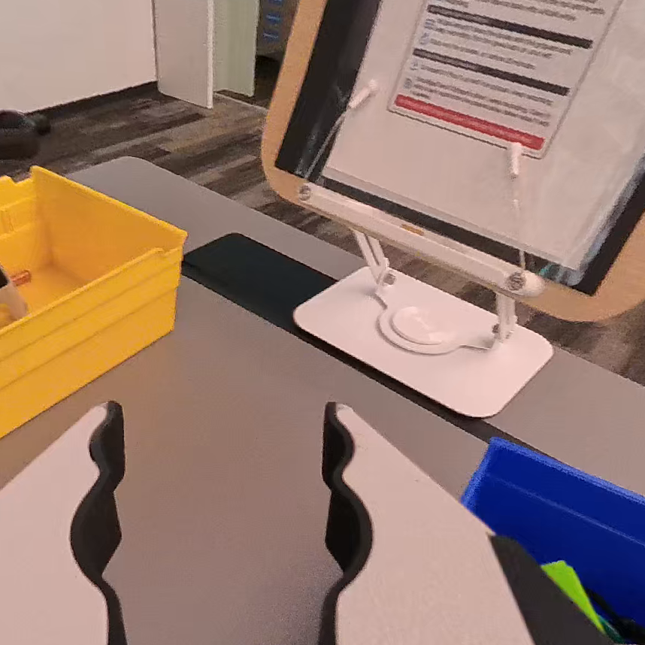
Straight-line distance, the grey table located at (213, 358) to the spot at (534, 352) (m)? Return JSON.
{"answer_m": 0.317}
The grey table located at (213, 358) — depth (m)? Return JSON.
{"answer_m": 0.576}
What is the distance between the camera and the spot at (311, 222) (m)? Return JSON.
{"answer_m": 2.566}
